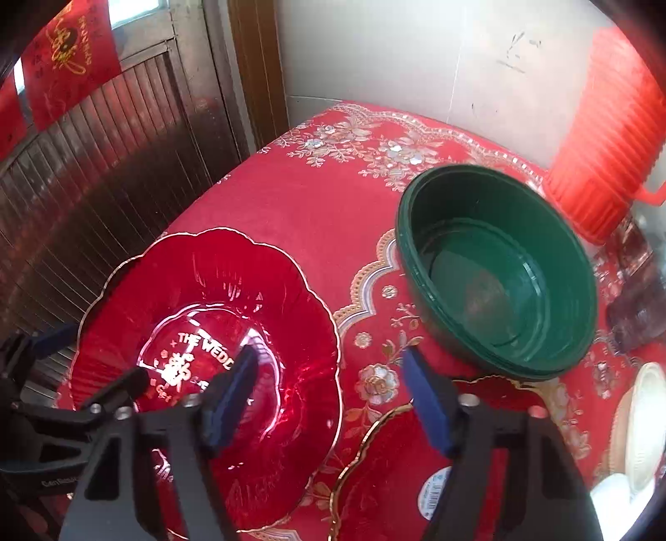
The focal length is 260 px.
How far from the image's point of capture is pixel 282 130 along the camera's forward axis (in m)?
0.553

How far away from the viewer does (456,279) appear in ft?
0.643

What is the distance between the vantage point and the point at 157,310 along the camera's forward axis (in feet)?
0.575

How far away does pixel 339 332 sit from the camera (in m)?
0.177

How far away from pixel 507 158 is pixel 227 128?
1.822ft

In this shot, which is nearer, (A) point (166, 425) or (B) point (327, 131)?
(A) point (166, 425)

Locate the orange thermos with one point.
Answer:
(611, 137)

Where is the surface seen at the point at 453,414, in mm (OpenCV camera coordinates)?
(39, 42, 67)

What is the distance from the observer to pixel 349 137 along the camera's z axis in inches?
12.73

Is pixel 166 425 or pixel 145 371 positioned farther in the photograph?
pixel 145 371

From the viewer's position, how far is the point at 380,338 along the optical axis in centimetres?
17.4

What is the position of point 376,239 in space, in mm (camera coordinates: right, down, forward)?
(41, -37, 221)

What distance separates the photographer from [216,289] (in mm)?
181

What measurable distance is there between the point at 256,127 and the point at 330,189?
1.268ft

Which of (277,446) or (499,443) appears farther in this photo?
(277,446)

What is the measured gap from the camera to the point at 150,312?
6.77 inches

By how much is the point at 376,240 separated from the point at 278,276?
10.2 centimetres

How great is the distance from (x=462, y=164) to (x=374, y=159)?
138 millimetres

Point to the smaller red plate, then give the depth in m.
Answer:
(395, 478), 0.120 m
